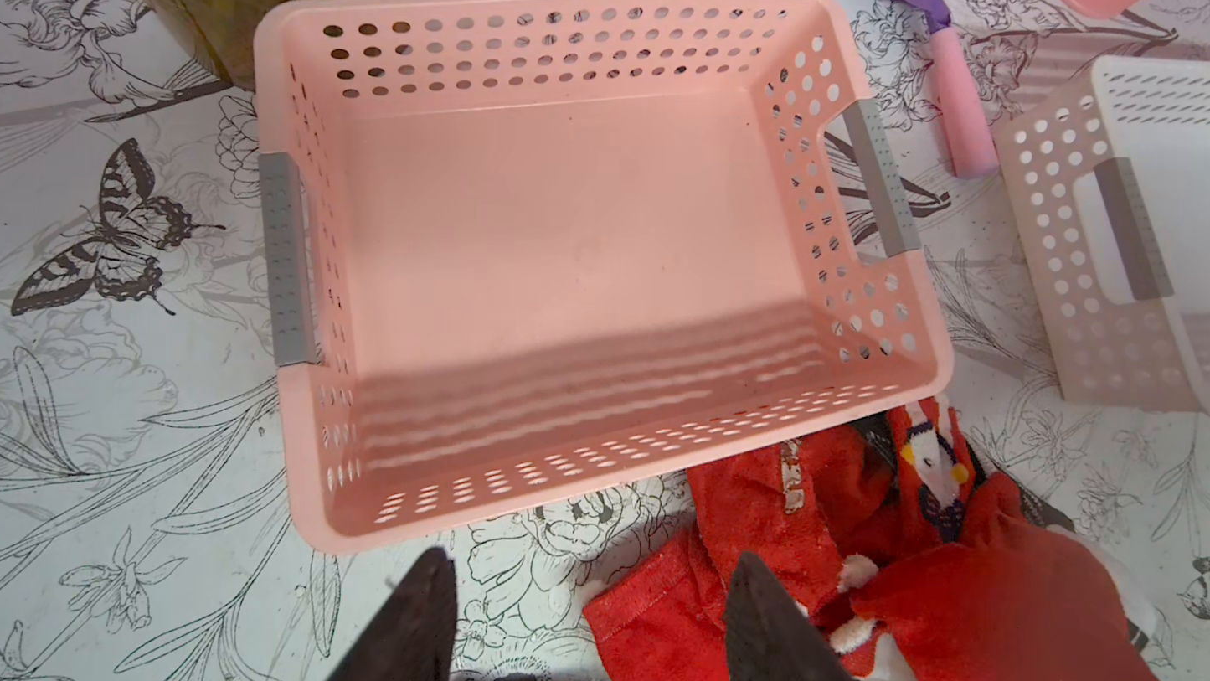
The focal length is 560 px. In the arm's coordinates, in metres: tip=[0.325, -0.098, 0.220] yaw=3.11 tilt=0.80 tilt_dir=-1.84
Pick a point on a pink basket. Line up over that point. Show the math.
Pink basket: at (579, 299)
Spot straight below the gripper: (514, 510)
Gap right in the image ≈ 0.040 m
Gap up in the image ≈ 0.097 m
Image right, in the arm's axes = (cos(yaw), sin(yaw)) = (cos(3.11), sin(3.11)) = (-1.000, 0.032)
Image up, in the arm's axes = (-sin(yaw), cos(yaw)) = (-0.032, -1.000)
Move = gap right * image right + gap up * image up = 0.040 * (-1.000, 0.032) + 0.097 * (-0.032, -1.000) = (-0.043, -0.096) m
New position = tip + move = (0.325, -0.098) + (-0.043, -0.096) = (0.282, -0.194) m
Length of the move = sqrt((-0.043)^2 + (-0.096)^2) = 0.105 m
Lined up to begin with (within 0.02 m)? 0.105 >= 0.02, so no
